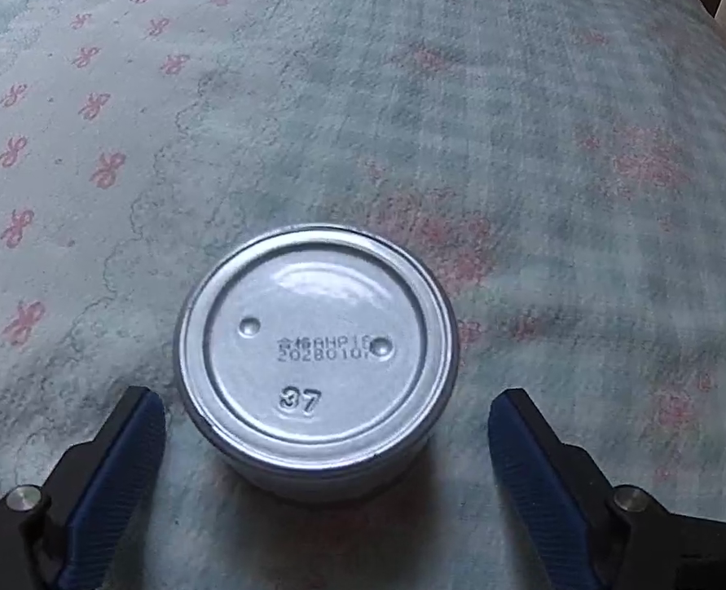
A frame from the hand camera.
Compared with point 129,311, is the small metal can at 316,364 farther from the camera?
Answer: No.
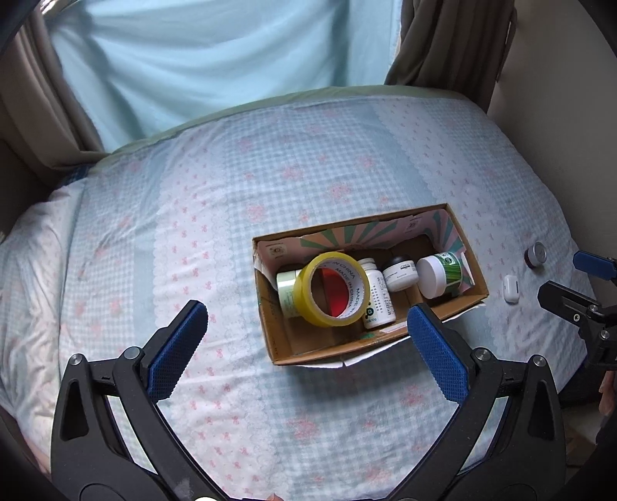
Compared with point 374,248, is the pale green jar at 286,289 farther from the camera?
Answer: No.
